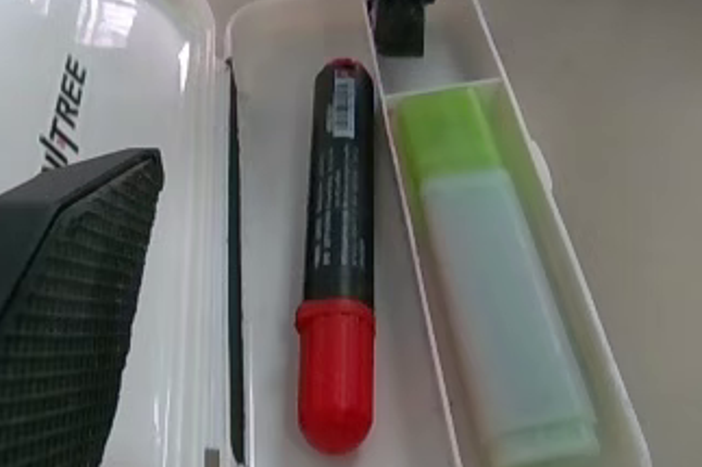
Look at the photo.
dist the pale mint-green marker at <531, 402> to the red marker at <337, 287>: 2 in
